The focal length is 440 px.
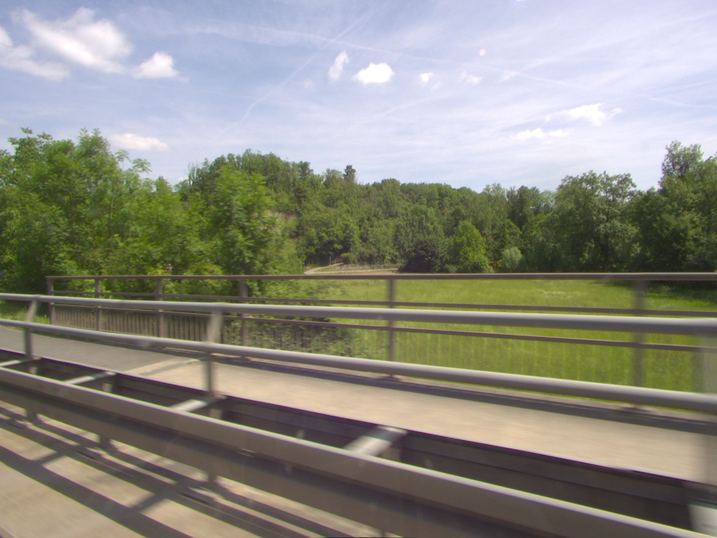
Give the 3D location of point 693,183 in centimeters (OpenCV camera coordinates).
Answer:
(5071, -1244, 6605)

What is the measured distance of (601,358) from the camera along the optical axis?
22631 millimetres

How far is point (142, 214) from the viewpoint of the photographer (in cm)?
1507

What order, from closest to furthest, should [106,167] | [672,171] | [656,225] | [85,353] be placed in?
[85,353]
[106,167]
[656,225]
[672,171]

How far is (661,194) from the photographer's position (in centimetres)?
7489

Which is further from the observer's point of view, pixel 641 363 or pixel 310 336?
pixel 641 363

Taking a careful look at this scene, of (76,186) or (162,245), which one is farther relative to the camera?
(76,186)

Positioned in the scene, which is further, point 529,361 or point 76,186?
point 529,361

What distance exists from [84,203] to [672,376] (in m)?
24.2

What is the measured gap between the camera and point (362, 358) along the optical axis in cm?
1033

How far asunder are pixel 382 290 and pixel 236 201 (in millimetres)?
49675

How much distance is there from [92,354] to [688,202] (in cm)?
7778

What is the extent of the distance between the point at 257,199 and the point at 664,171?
82.7 meters

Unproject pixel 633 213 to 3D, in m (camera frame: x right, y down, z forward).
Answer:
(48.01, -9.24, 76.06)

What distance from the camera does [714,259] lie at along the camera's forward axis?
53.9 meters

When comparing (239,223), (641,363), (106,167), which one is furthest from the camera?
(641,363)

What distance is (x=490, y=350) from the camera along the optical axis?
24.4 m

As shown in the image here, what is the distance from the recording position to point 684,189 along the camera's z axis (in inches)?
2515

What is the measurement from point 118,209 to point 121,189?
1787 millimetres

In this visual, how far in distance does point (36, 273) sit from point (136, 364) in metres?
13.0

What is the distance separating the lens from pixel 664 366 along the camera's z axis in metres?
20.7

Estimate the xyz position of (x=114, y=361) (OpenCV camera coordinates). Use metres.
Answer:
(-3.69, 1.34, 6.70)

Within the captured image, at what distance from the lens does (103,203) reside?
46.9ft
